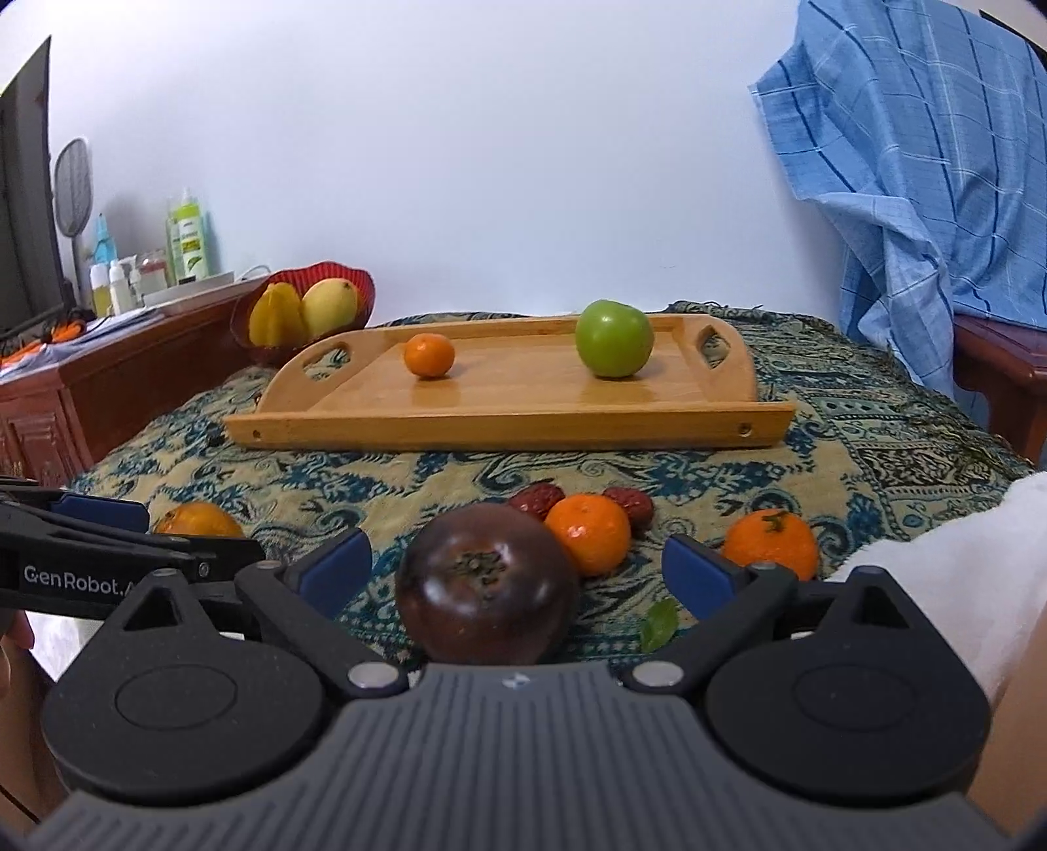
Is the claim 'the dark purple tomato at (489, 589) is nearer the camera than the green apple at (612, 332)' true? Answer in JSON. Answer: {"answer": "yes"}
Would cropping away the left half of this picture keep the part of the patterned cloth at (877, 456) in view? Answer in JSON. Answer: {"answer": "yes"}
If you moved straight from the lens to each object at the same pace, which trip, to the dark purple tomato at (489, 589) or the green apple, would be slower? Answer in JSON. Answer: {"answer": "the green apple"}
